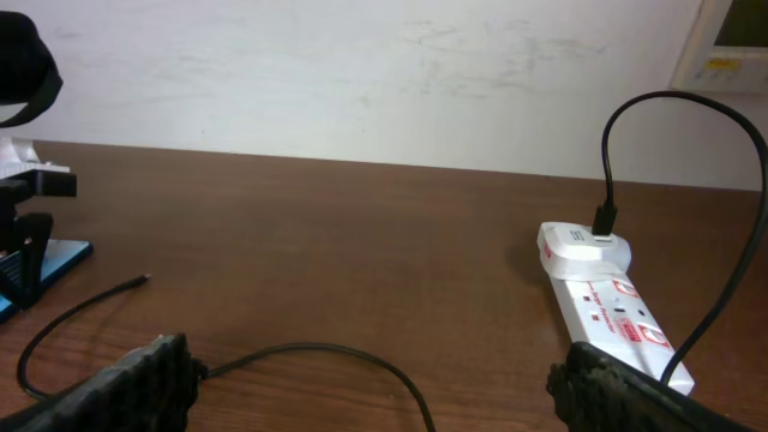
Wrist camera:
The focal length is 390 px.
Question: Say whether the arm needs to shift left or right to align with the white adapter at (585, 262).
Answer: right

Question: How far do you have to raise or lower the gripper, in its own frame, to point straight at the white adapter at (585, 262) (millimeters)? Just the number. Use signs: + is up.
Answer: -106

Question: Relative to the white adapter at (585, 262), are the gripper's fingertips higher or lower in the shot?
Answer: lower

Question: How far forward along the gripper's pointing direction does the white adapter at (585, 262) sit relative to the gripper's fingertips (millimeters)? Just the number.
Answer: 218

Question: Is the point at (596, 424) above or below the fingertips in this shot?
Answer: below

